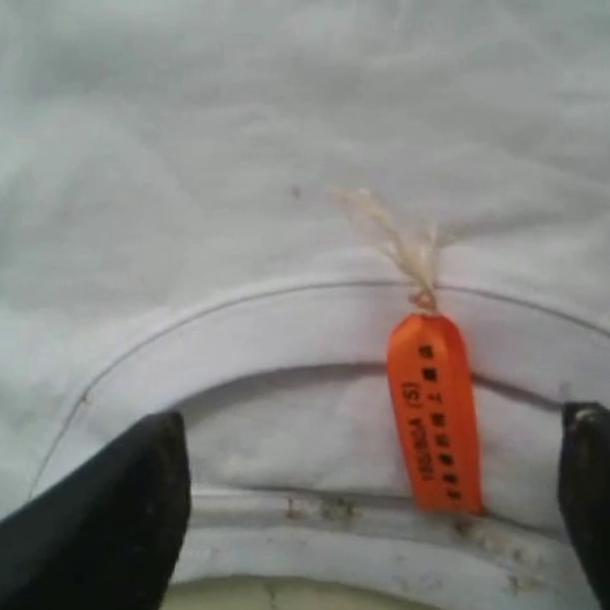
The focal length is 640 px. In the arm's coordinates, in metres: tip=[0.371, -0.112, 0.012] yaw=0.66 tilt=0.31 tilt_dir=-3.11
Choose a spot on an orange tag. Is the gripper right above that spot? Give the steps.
Orange tag: at (432, 387)
Spot straight below the gripper: (392, 420)
Gap right in the picture ≈ 0.009 m
Gap up in the picture ≈ 0.008 m
Picture right, in the arm's axes = (cos(yaw), sin(yaw)) = (cos(0.66), sin(0.66)) = (0.790, 0.613)
Picture up, in the arm's axes = (-sin(yaw), cos(yaw)) = (-0.613, 0.790)
Move = gap right × picture right + gap up × picture up = 0.009 × (0.790, 0.613) + 0.008 × (-0.613, 0.790) = (0.002, 0.012) m
Target = tip + move = (0.371, -0.112) + (0.002, 0.012) = (0.373, -0.100) m
Distance to move = √(0.002² + 0.012²) = 0.012 m
Lined up (within 0.02 m)? 0.012 < 0.02, so yes
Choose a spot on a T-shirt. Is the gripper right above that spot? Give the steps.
T-shirt: at (155, 257)
Spot straight below the gripper: (392, 420)
Gap right in the picture ≈ -0.064 m
Gap up in the picture ≈ 0.030 m
Picture right, in the arm's axes = (cos(yaw), sin(yaw)) = (cos(0.66), sin(0.66)) = (0.790, 0.613)
Picture up, in the arm's axes = (-sin(yaw), cos(yaw)) = (-0.613, 0.790)
Move = gap right × picture right + gap up × picture up = -0.064 × (0.790, 0.613) + 0.030 × (-0.613, 0.790) = (-0.069, -0.016) m
Target = tip + move = (0.371, -0.112) + (-0.069, -0.016) = (0.302, -0.128) m
Distance to move = √((-0.069)² + (-0.016)²) = 0.071 m
Lined up (within 0.02 m)? 0.071 ≥ 0.02, so no
